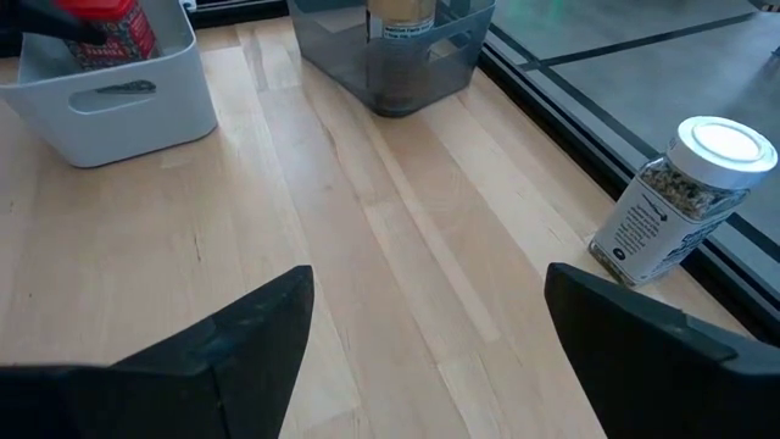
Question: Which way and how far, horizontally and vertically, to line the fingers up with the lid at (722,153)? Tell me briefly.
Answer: Move the gripper 157 mm right and 18 mm up.

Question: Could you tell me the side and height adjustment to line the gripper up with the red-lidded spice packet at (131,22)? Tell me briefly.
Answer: Slide 238 mm left and 97 mm up.

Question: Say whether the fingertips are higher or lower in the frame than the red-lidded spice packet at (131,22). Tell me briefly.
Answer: In the frame, the fingertips appear lower than the red-lidded spice packet at (131,22).

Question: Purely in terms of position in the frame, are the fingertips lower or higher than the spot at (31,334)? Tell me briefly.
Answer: In the frame, the fingertips appear higher than the spot at (31,334).

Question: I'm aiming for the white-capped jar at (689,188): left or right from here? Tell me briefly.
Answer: From what I can see, right.

